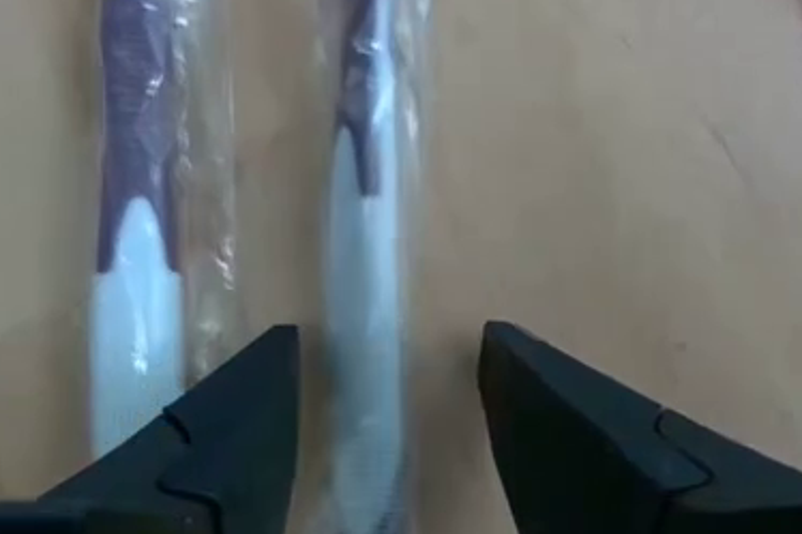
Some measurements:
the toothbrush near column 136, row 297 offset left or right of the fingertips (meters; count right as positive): -0.043
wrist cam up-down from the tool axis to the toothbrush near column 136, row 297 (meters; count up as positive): 0.008
